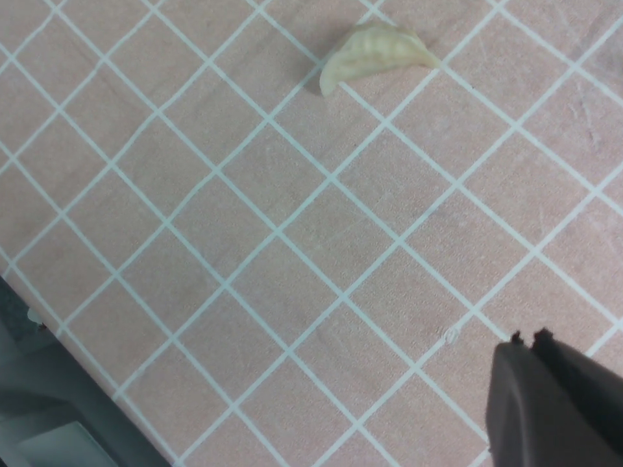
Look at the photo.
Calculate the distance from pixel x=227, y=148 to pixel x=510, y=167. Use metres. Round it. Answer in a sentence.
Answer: The distance from pixel x=227, y=148 to pixel x=510, y=167 is 0.14m.
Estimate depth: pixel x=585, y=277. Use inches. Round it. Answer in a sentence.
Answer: The camera sees pixel x=585, y=277 at a depth of 11in.
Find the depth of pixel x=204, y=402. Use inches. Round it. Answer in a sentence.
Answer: Pixel x=204, y=402 has a depth from the camera of 12in.
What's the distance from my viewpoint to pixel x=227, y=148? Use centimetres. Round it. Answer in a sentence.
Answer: In camera coordinates, pixel x=227, y=148 has a depth of 32cm.
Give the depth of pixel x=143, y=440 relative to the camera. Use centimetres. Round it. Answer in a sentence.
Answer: Along the camera's viewing axis, pixel x=143, y=440 is 33cm out.
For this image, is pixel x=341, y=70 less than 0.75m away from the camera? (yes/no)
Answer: Yes
